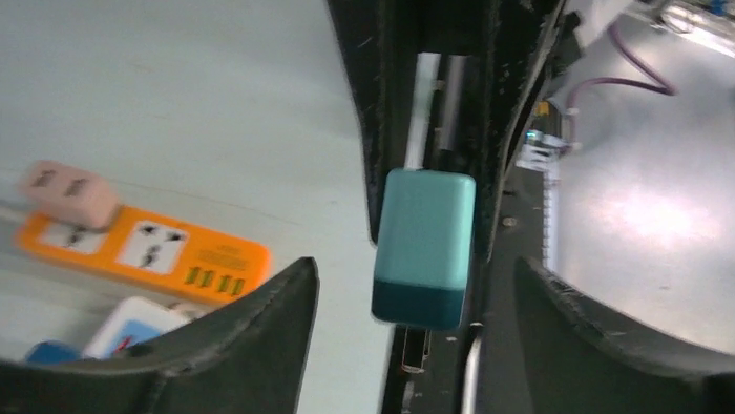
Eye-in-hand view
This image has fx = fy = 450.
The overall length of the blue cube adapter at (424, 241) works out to 1.6 inches.
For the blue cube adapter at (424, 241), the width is 1.0 inches.
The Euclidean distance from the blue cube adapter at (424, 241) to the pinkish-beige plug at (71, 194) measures 10.8 inches.
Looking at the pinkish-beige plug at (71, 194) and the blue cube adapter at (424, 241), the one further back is the pinkish-beige plug.
